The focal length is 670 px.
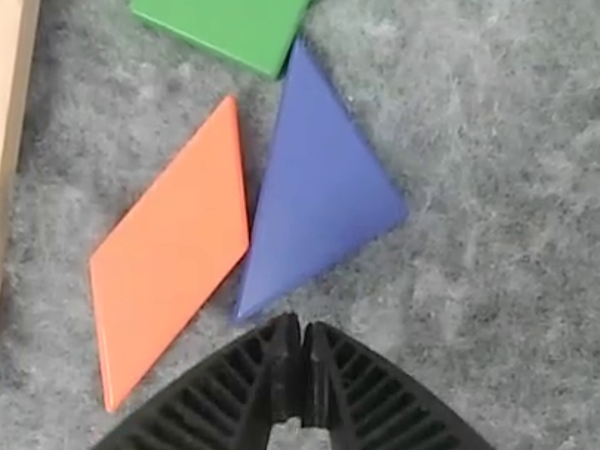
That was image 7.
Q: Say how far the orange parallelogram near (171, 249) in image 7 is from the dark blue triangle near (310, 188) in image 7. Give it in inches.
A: The straight-line distance between the orange parallelogram near (171, 249) in image 7 and the dark blue triangle near (310, 188) in image 7 is 1.4in.
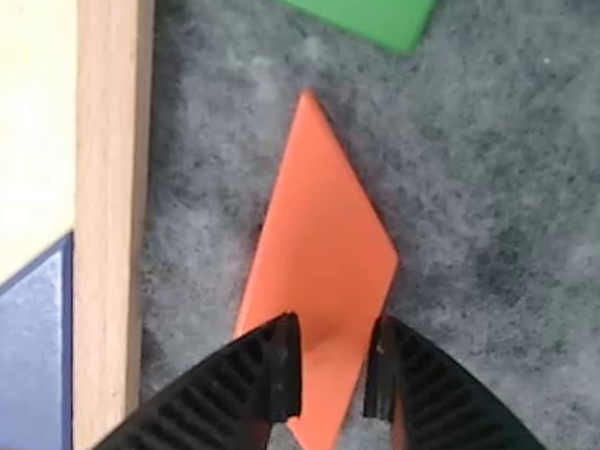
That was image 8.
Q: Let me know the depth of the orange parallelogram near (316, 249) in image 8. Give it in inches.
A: The camera sees the orange parallelogram near (316, 249) in image 8 at a depth of 5.0in.
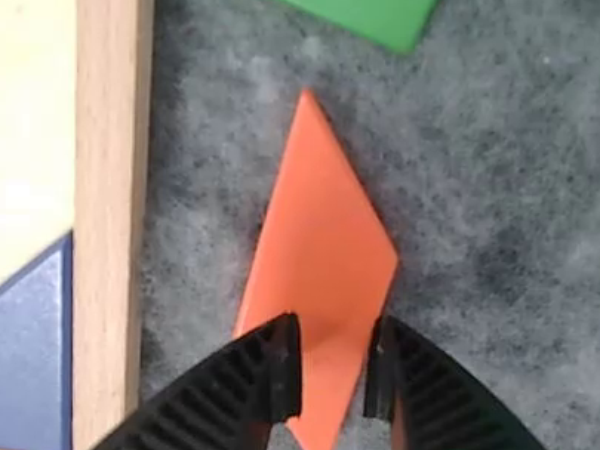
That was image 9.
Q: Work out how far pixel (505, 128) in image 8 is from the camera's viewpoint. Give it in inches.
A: The z-distance from the camera to pixel (505, 128) in image 8 is 4.8in.
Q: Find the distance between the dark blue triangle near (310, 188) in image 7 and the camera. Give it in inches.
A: Seen from the camera, the dark blue triangle near (310, 188) in image 7 lies at a depth of 6.1in.
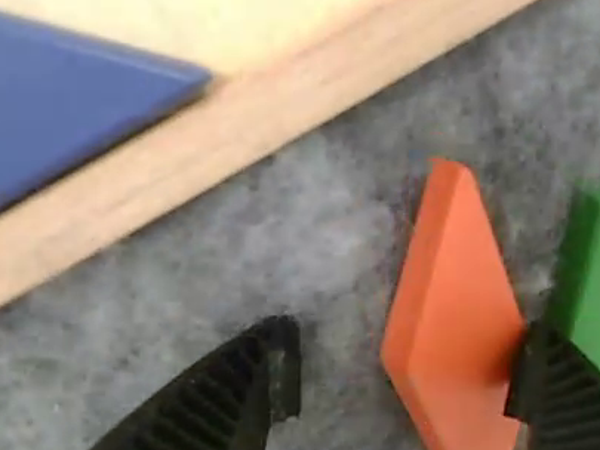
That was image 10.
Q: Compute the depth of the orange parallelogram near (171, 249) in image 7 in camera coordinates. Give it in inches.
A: The camera's distance to the orange parallelogram near (171, 249) in image 7 comes out to 6.1in.
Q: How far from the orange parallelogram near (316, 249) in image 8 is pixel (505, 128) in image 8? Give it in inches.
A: Pixel (505, 128) in image 8 and the orange parallelogram near (316, 249) in image 8 are 1.6in apart.
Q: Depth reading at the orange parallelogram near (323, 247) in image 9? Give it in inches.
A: The orange parallelogram near (323, 247) in image 9 has a depth from the camera of 5.0in.
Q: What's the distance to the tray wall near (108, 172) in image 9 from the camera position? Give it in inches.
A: Relative to the camera, the tray wall near (108, 172) in image 9 sits at a depth of 4.8in.
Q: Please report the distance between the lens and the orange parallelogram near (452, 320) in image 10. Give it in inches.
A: The orange parallelogram near (452, 320) in image 10 sits 4.4in from the camera.
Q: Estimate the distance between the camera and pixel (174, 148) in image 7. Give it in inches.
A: Measured from the camera, pixel (174, 148) in image 7 is 6.3in away.
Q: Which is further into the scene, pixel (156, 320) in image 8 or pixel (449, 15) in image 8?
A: Between pixel (156, 320) in image 8 and pixel (449, 15) in image 8, the more distant from the lens is pixel (156, 320) in image 8.
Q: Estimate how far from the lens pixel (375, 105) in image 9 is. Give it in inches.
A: As far as I can tell, pixel (375, 105) in image 9 is 4.9in from the camera.
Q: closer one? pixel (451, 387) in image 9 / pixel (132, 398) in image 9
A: Of the two, pixel (451, 387) in image 9 and pixel (132, 398) in image 9, the one nearest the camera is pixel (451, 387) in image 9.
